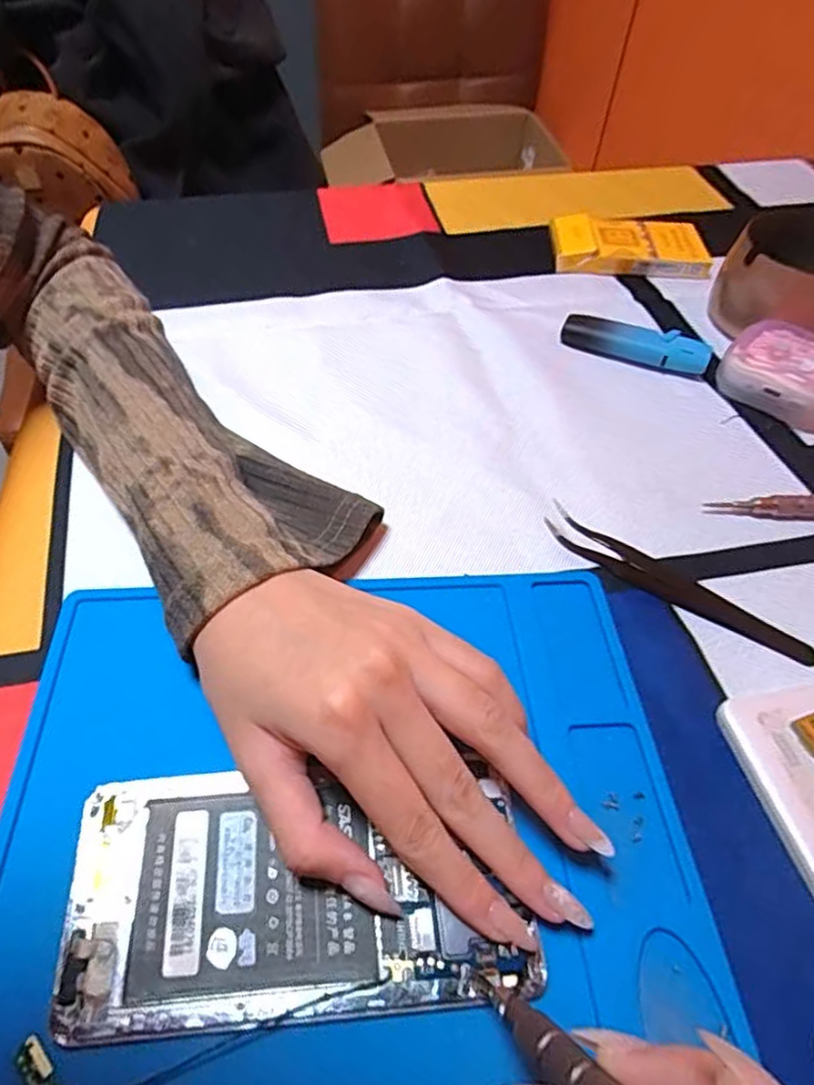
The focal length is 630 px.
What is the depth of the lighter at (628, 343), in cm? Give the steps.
Edge pixels: (561, 327), (714, 362)
Actual size ~ 9.2 cm
Apparent size = sqrt((714 - 561)**2 + (362 - 327)**2) = 157 px
Distance from the camera = focal length * actual size / apparent size = 630 * 9.2 / 157 = 36.9 cm
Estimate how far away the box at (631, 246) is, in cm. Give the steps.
Edge pixels: (552, 242), (708, 250)
Actual size ~ 10.9 cm
Apparent size = sqrt((708 - 552)**2 + (250 - 242)**2) = 156 px
Distance from the camera = focal length * actual size / apparent size = 630 * 10.9 / 156 = 44.0 cm
